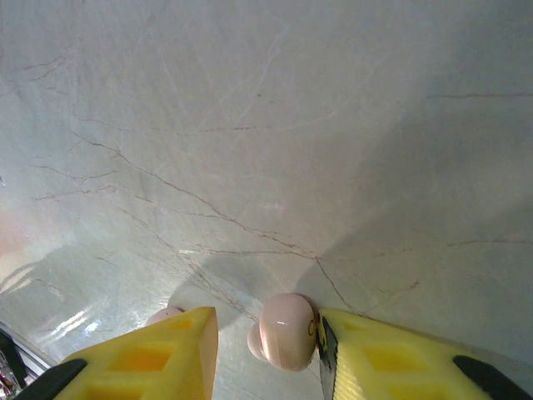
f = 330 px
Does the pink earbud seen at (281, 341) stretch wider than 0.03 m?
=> No.
